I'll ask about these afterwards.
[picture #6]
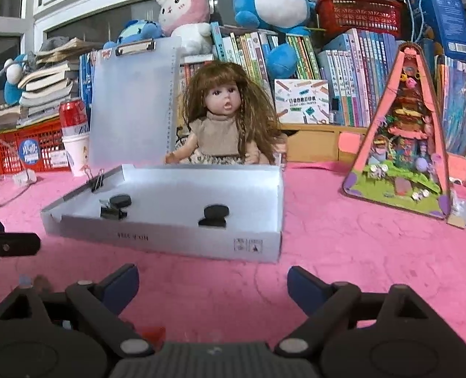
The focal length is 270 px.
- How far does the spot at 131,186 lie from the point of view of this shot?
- 46.9cm.
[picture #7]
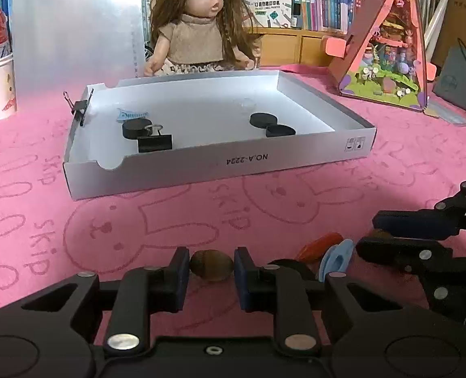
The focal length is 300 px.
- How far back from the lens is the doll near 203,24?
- 44.0cm.
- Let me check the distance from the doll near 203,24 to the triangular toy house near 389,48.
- 32.9cm.
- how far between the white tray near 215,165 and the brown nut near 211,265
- 10.3cm.
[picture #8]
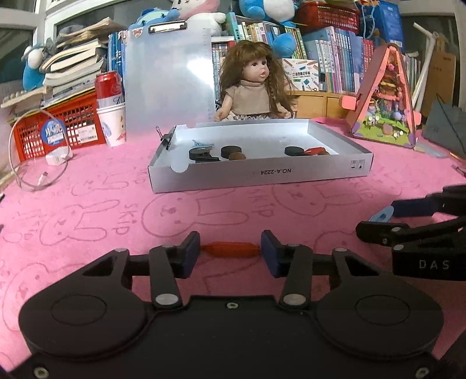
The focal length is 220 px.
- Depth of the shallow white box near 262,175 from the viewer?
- 25.5cm.
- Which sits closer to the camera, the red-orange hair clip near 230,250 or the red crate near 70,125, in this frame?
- The red-orange hair clip.
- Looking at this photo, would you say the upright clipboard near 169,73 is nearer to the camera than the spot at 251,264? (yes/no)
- No.
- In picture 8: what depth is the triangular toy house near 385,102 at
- 40.2cm.
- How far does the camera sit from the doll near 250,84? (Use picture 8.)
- 47.6cm.
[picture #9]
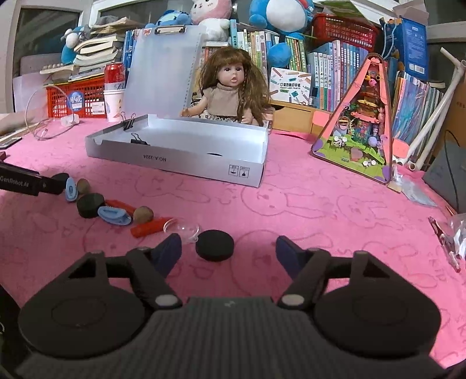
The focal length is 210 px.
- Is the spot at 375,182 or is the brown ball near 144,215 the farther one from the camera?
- The spot at 375,182.
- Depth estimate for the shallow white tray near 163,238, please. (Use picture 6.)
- 26.9cm.
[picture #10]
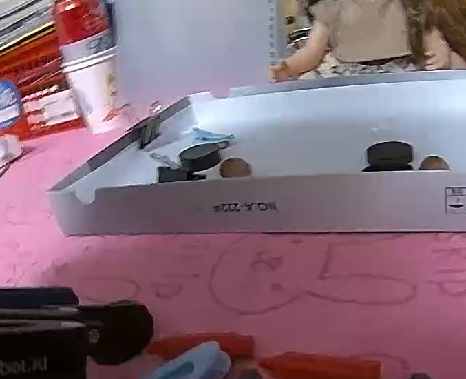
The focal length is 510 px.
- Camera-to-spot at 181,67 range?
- 59.9cm.
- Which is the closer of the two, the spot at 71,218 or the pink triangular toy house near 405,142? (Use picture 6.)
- The spot at 71,218.
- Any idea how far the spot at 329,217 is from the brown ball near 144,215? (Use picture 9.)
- 21.1cm.
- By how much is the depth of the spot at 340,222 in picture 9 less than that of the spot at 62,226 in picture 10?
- 11.5cm.
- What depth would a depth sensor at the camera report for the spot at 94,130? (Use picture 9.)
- 48.8cm.
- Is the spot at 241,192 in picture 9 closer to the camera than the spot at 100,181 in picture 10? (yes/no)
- Yes.
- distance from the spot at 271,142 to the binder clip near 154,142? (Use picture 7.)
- 11.1cm.
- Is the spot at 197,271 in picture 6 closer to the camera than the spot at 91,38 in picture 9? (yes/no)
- Yes.
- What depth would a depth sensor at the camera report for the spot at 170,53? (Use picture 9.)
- 53.1cm.
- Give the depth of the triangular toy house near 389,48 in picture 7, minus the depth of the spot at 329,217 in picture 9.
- 19.6cm.
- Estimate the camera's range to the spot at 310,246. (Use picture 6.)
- 29.0cm.
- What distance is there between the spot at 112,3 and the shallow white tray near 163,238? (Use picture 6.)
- 85.8cm.
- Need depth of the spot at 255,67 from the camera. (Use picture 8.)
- 44.4cm.
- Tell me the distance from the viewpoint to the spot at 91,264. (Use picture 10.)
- 31.1cm.
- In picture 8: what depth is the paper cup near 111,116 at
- 43.9cm.
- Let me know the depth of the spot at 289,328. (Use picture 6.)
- 18.2cm.
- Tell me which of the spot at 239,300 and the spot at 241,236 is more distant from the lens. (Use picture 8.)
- The spot at 241,236.
